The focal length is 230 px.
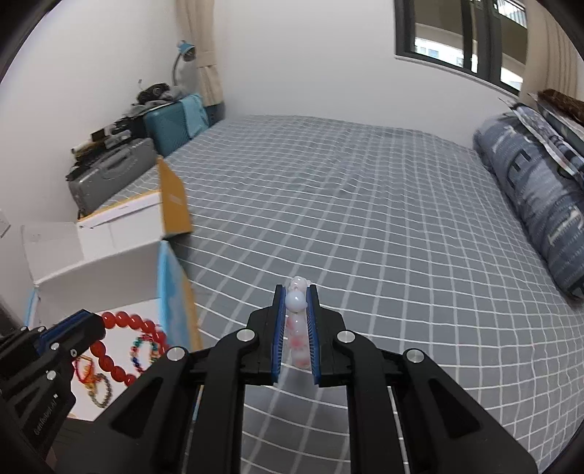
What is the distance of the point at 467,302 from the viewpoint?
31.4cm

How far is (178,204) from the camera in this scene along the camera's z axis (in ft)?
1.257

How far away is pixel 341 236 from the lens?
468 mm

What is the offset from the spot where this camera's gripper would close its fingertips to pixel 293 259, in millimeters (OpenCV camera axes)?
(-10, 3, 287)

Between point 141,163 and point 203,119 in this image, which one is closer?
point 141,163

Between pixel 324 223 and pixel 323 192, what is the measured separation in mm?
145

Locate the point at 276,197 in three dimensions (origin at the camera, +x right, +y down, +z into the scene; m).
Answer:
(-0.060, -0.107, 0.593)

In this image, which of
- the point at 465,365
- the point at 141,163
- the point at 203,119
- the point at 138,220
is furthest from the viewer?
the point at 203,119

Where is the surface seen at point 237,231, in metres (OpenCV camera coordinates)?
(-0.132, -0.013, 0.479)

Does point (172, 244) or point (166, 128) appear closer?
point (172, 244)

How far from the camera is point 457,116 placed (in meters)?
0.771

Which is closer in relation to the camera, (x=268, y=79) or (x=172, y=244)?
(x=172, y=244)

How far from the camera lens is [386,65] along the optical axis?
75.8 centimetres

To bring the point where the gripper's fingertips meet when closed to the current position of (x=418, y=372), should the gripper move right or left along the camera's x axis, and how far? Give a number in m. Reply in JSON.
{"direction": "right", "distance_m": 0.038}

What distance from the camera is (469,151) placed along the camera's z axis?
804 mm

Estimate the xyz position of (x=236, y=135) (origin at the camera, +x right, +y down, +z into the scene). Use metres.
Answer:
(-0.299, -0.497, 0.979)

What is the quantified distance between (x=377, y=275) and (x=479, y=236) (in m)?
0.358

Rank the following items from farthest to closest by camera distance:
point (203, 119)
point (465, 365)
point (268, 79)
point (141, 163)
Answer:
point (203, 119)
point (268, 79)
point (141, 163)
point (465, 365)

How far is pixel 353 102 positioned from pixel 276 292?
1.118 metres

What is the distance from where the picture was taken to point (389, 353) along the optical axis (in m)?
0.072

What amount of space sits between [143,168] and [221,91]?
636 mm

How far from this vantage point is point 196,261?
0.405 m

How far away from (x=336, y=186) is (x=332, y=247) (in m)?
0.263

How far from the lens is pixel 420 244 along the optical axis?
44.6cm

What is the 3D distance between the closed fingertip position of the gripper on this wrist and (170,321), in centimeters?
16.5

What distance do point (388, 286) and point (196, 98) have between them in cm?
127.7

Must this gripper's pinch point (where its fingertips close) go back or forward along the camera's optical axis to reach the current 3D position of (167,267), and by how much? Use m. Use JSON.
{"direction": "forward", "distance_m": 0.118}
